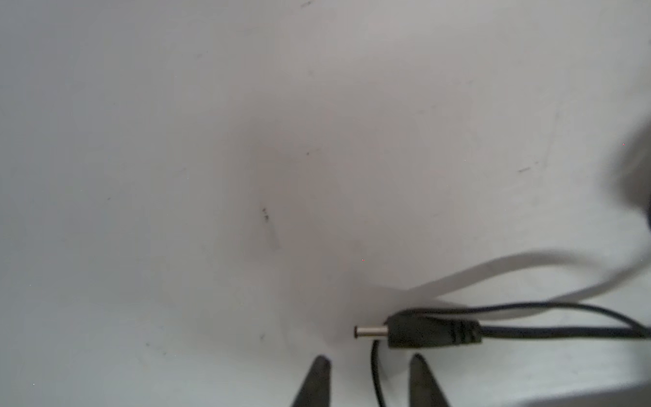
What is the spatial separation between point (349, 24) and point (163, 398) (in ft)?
0.46

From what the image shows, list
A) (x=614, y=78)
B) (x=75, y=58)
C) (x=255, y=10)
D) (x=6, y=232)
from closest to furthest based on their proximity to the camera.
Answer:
(x=614, y=78) → (x=255, y=10) → (x=75, y=58) → (x=6, y=232)

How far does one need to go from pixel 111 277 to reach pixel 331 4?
121 mm

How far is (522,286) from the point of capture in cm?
8.8

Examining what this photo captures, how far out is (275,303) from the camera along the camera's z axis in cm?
11.4

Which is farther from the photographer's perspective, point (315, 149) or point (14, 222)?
point (14, 222)

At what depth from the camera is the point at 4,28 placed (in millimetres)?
136

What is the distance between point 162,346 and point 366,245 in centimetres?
8.5

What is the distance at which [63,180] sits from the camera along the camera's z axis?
0.14m

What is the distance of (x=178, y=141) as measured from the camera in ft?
0.39

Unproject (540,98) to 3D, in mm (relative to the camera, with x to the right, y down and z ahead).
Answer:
(58, -26, 80)

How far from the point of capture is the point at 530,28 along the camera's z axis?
0.08 meters

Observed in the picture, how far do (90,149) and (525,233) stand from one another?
15.0cm

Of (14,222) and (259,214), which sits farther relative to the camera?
(14,222)

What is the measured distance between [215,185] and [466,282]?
0.09 m

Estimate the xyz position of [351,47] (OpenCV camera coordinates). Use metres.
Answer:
(0.008, -0.044, 0.095)

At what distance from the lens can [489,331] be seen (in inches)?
3.61

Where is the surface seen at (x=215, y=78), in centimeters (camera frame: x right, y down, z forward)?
(-3.5, -3.9, 11.1)

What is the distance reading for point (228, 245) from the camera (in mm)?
117

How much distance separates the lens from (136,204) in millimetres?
127

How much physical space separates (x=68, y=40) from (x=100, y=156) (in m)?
0.04

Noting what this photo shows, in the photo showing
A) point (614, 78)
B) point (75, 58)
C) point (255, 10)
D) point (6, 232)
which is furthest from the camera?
point (6, 232)

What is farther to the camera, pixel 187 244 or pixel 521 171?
pixel 187 244
